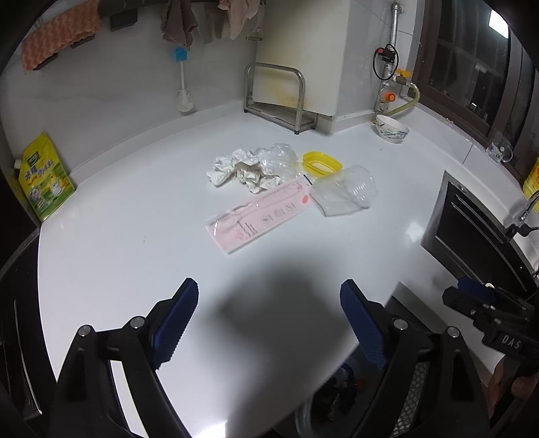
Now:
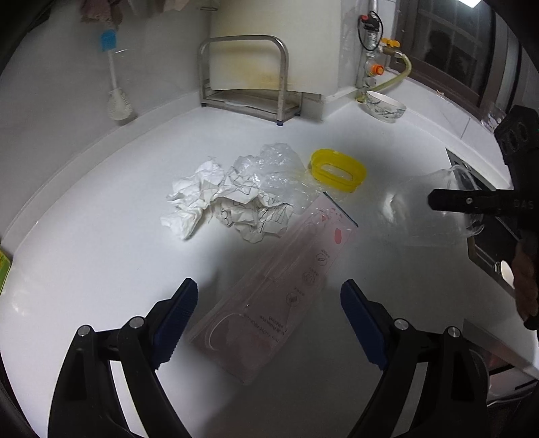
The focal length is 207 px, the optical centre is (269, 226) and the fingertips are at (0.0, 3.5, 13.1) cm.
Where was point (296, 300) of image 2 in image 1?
[266, 220]
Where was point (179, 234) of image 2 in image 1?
[214, 182]
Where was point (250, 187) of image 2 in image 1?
[255, 159]
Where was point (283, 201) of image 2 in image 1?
[275, 174]
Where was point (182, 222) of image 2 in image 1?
[217, 175]
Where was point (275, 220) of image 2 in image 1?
[268, 183]
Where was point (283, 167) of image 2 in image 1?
[281, 157]
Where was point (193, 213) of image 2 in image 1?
[225, 172]
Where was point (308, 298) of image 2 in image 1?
[275, 222]
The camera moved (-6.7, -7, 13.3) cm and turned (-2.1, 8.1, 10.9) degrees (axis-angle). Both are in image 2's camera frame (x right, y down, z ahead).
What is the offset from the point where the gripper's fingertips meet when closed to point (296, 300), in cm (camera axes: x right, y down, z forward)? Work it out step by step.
Same point in image 1: (266, 220)
Lens distortion: small
Without the rotation = (266, 220) rotated by (2.1, -8.1, -10.9) degrees = (235, 216)
Shift in y = 216 - 300 = -84 px
Pixels from centre = 216 - 226 = -10 px
Depth = (focal length × move down - pixels from centre × move ahead) / shift = (207 × (-7) - (-10) × 13.3) / (-84) = (-1449 - (-133)) / (-84) = -1316 / (-84) = 15.7 cm
Right of the camera ≈ 2.1 cm
Down from the camera ≈ 6.0 cm
Offset = (right, down, depth) - fingertips = (2.1, 6.0, 15.7) - (0.0, 3.5, 13.1) = (2.1, 2.5, 2.6) cm
Would closing now pinch that exact spot? no
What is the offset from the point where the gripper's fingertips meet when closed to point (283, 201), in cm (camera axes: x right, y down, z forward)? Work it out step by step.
Same point in image 1: (275, 174)
Lens distortion: small
Without the rotation = (275, 174) rotated by (2.1, -8.1, -10.9) degrees = (235, 168)
Shift in x = 235 - 283 = -48 px
Pixels from centre = 235 - 269 = -34 px
Depth = (focal length × move right - pixels from centre × move ahead) / shift = (207 × (-6.7) - (-34) × 13.3) / (-48) = (-1386.9 - (-452.2)) / (-48) = -934.7 / (-48) = 19.5 cm
Right of the camera = (x - centre x) × depth / focal length = (283 - 269) × 19.5 / 207 = 1.3 cm
Down from the camera = (y - centre y) × depth / focal length = (201 - 226) × 19.5 / 207 = -2.4 cm
Offset = (right, down, depth) - fingertips = (1.3, -2.4, 19.5) - (0.0, 3.5, 13.1) = (1.3, -5.9, 6.4) cm
Would closing now pinch that exact spot? no
